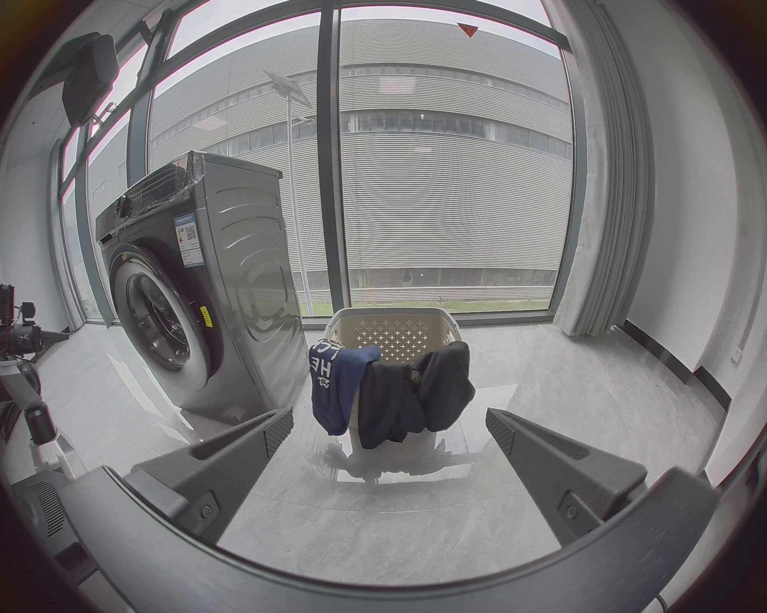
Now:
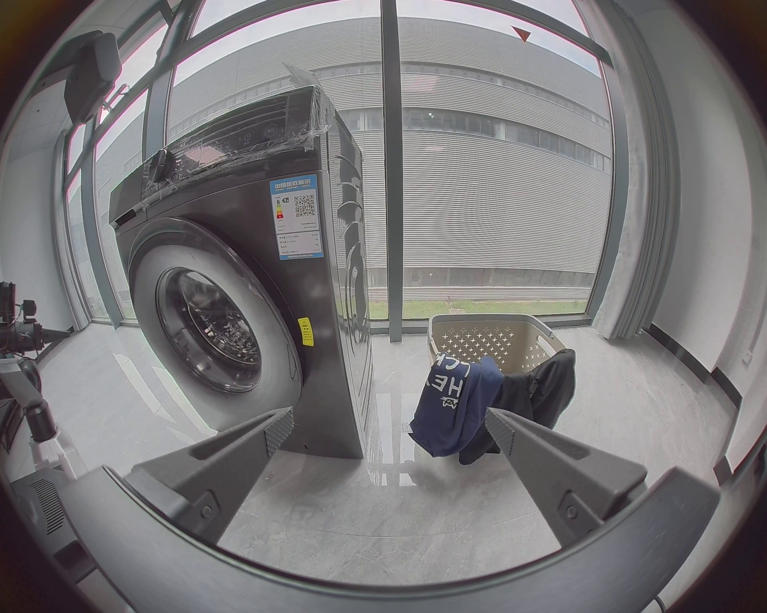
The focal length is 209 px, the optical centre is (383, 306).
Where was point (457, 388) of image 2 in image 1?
[326, 369]
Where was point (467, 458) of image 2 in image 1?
[364, 440]
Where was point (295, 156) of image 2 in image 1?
[182, 202]
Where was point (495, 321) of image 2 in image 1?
[407, 315]
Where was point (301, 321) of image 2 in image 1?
[202, 309]
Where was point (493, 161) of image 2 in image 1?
[431, 160]
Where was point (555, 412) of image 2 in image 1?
[448, 404]
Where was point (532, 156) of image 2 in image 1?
[474, 151]
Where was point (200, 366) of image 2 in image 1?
[159, 348]
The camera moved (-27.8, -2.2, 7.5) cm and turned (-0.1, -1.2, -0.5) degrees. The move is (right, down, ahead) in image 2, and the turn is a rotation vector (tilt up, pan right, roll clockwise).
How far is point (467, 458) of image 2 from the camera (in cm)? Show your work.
Match in image 1: (364, 440)
Lens distortion: too large to triangulate
Depth by eye ≈ 47.9 cm
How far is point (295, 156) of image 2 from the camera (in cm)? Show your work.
Match in image 1: (182, 202)
Lens distortion: too large to triangulate
Depth by eye ≈ 21.2 cm
